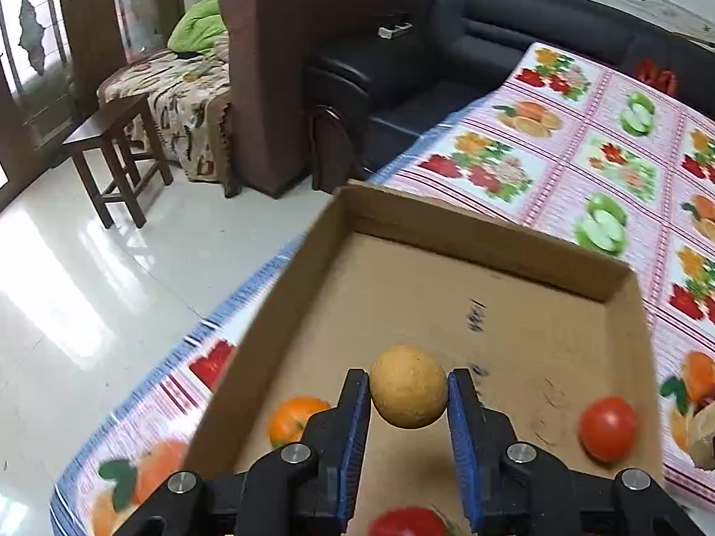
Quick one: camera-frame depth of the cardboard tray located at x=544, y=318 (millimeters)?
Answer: The cardboard tray located at x=544, y=318 has a depth from the camera of 234 millimeters.
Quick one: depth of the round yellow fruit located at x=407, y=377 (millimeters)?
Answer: The round yellow fruit located at x=407, y=377 has a depth from the camera of 112 millimeters.
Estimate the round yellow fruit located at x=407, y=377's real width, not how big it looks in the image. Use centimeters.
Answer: The round yellow fruit located at x=407, y=377 is approximately 2.4 centimeters in width.
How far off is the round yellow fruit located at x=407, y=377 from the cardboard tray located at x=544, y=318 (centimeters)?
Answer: The vector from the cardboard tray located at x=544, y=318 to the round yellow fruit located at x=407, y=377 has a length of 15.0 centimeters.
